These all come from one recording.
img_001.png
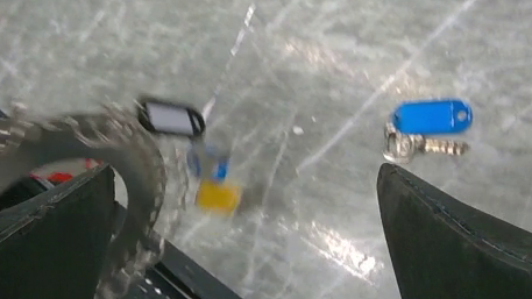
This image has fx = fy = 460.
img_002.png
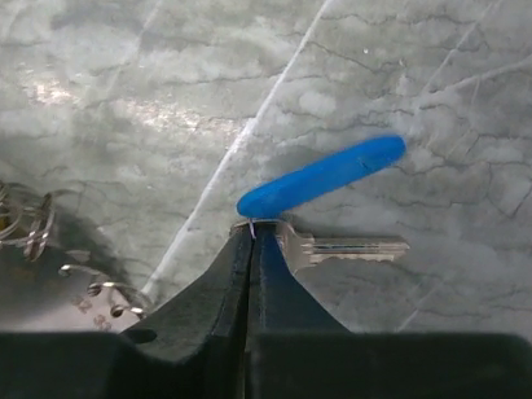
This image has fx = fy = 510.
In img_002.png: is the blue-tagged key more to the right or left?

right

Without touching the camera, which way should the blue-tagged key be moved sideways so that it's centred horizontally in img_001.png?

left

